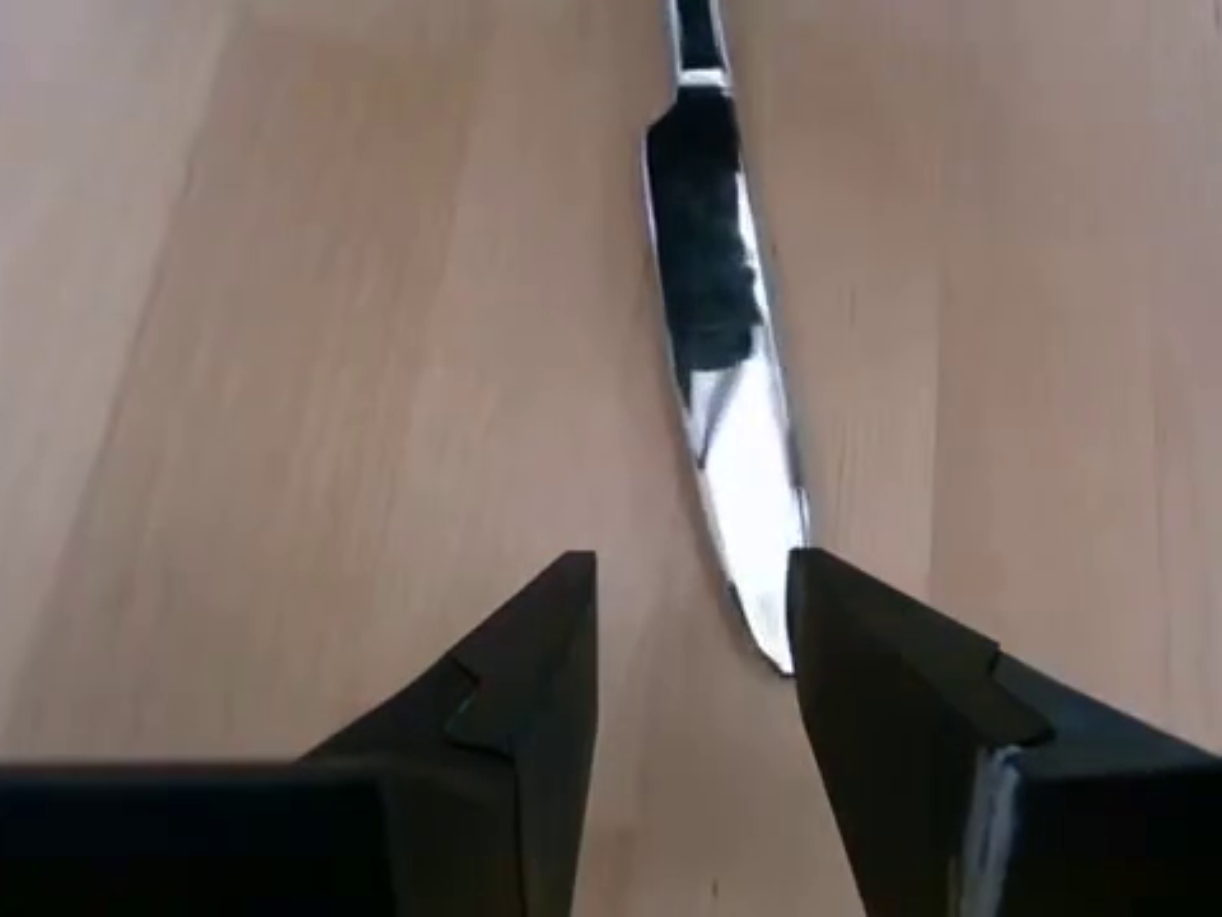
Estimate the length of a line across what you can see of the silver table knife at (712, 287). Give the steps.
Actual span ~ 11.5 cm
Edge pixels: (674, 70), (781, 670)
Span in pixels = sqrt((781 - 674)**2 + (670 - 70)**2) = 609 px
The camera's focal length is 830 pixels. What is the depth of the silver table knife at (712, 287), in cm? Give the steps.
Distance = focal length * actual span / span in pixels = 830 * 11.5 / 609 = 15.7 cm
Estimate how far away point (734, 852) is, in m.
0.13
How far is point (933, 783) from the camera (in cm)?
6.8
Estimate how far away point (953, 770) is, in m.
0.07
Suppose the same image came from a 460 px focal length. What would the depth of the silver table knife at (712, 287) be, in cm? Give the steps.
Distance = focal length * actual span / span in pixels = 460 * 11.5 / 609 = 8.7 cm
